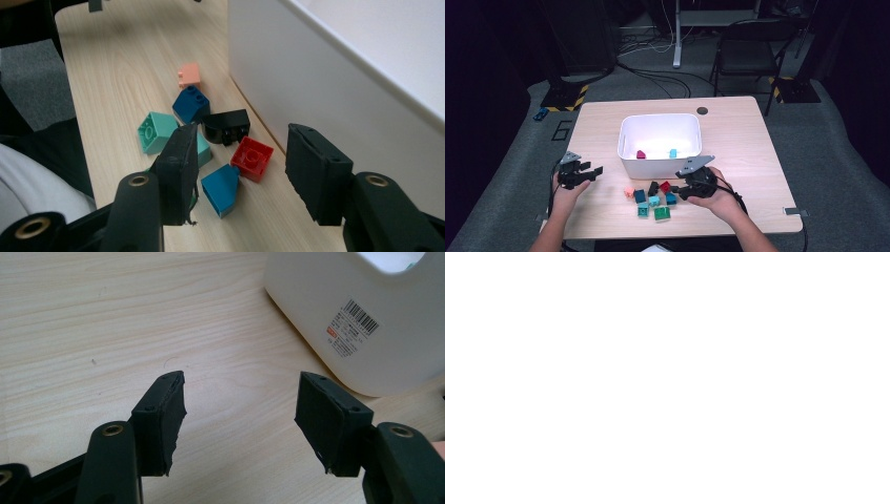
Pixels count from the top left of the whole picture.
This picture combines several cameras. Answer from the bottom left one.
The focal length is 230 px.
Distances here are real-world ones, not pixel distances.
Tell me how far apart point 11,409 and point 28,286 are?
127mm

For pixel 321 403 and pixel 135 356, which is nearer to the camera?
pixel 321 403

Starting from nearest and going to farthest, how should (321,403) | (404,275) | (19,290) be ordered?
1. (321,403)
2. (404,275)
3. (19,290)

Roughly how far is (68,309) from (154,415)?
184 millimetres

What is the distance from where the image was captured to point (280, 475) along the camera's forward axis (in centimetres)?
14.3

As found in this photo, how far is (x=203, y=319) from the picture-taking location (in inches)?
8.22

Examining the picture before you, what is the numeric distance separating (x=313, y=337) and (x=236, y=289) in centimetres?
10.1

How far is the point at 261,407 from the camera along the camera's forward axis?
167mm

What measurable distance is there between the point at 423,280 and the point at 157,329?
17.6cm

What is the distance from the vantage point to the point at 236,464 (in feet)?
0.470

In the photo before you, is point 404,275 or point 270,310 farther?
point 270,310

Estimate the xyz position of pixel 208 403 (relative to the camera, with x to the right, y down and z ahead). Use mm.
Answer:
(-10, 18, 164)

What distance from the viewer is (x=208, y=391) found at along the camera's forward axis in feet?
0.555

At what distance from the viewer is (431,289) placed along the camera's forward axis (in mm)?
107

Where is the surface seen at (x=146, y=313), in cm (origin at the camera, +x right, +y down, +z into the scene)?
(-6.8, -5.8, 20.5)

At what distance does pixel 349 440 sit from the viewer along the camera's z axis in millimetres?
72

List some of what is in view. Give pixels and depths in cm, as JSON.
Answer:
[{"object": "bin", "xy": [367, 319], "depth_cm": 13.7}]

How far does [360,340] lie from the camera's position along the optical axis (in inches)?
5.75
